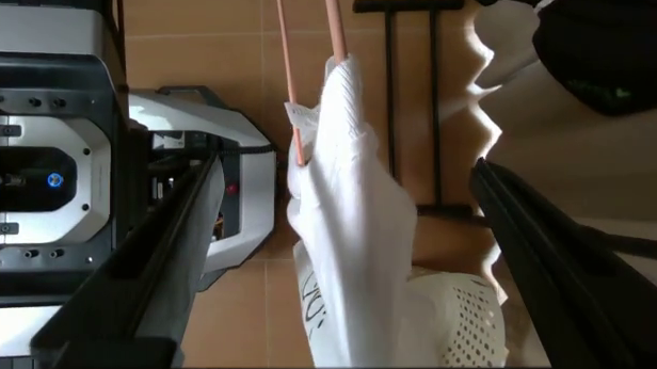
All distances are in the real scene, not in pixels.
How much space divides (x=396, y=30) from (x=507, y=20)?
1.203 feet

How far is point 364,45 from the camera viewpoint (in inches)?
50.52

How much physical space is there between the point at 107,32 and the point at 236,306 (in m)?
1.08

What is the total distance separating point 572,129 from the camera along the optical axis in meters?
0.86

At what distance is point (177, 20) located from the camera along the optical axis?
48.68 inches

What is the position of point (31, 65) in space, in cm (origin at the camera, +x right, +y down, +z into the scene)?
(-30.2, -12.1, 34.4)

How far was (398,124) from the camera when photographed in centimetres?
128.4

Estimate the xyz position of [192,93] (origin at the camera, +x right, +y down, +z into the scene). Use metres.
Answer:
(-0.391, -0.260, 0.986)

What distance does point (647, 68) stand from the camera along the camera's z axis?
1.767 feet

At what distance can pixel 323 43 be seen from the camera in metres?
1.29

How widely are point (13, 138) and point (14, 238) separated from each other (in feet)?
0.34

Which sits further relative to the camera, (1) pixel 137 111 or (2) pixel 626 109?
(1) pixel 137 111

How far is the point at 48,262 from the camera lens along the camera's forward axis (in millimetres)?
366

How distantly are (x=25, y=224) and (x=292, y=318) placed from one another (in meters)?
1.05

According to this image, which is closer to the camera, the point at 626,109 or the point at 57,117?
the point at 57,117

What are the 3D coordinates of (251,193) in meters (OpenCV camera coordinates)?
(-0.224, 0.027, 0.997)

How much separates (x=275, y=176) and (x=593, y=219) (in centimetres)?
80.3

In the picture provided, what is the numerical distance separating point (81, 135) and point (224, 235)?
665 mm

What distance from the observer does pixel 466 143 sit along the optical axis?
1.31 meters

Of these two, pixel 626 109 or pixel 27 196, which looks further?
pixel 626 109

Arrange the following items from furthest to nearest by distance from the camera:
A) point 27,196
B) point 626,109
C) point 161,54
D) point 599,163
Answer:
point 161,54 > point 599,163 > point 626,109 > point 27,196

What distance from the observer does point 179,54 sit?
1.24 metres

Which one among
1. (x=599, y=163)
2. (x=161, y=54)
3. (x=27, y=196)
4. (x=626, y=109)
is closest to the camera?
(x=27, y=196)
